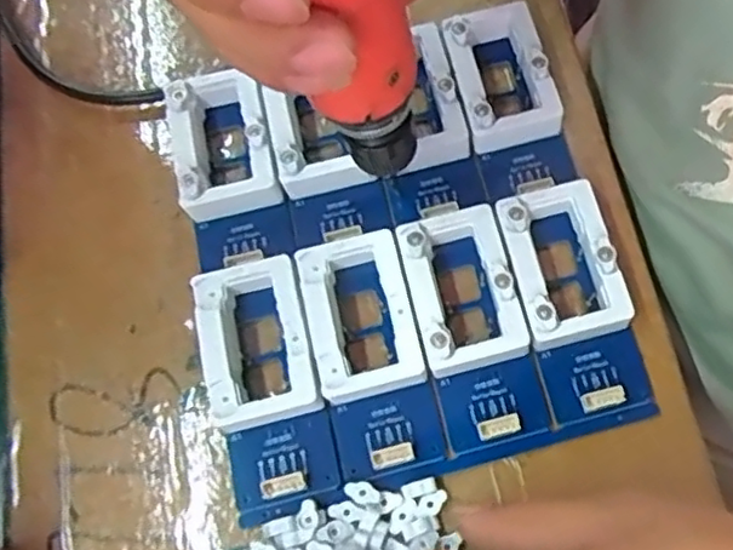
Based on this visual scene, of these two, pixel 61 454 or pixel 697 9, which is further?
pixel 61 454

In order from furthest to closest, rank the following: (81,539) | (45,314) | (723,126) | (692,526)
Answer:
1. (45,314)
2. (81,539)
3. (723,126)
4. (692,526)

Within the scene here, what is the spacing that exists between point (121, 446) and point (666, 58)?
0.27 meters

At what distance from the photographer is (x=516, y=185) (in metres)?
0.31

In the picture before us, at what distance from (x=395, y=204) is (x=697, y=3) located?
0.481 feet

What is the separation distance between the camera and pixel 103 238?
0.34 m

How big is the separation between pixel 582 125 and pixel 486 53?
0.181 feet

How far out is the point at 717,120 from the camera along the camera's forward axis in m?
0.27

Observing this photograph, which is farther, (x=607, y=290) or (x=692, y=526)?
(x=607, y=290)

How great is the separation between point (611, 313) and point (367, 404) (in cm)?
10.0

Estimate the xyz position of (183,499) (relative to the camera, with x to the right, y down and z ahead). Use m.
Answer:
(-0.068, 0.085, 0.293)

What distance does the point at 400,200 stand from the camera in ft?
1.03

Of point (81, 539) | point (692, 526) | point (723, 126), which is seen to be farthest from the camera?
point (81, 539)

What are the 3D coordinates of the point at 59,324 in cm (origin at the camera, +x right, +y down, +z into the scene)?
(-12.3, 2.0, 32.4)

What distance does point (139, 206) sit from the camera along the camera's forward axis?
33.6 centimetres

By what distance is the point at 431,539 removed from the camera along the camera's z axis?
0.27 meters

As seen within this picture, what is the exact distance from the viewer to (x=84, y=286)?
32.9cm

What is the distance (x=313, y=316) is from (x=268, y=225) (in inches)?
2.07

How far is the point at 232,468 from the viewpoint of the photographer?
0.952ft

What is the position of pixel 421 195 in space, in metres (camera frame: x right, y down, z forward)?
(0.024, -0.034, 0.315)

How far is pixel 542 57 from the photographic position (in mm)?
307

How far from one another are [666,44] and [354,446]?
20.5cm
